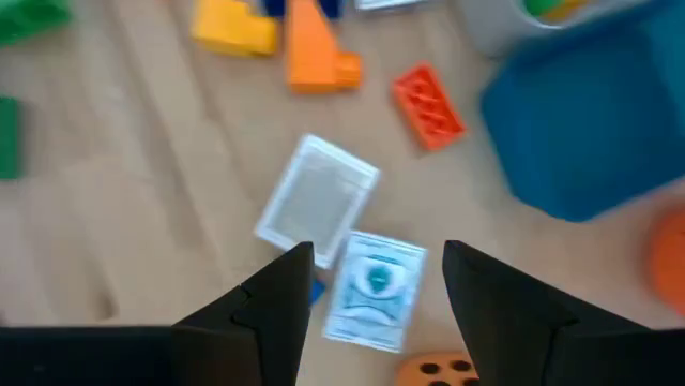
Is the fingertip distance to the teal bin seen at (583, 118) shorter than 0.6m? yep
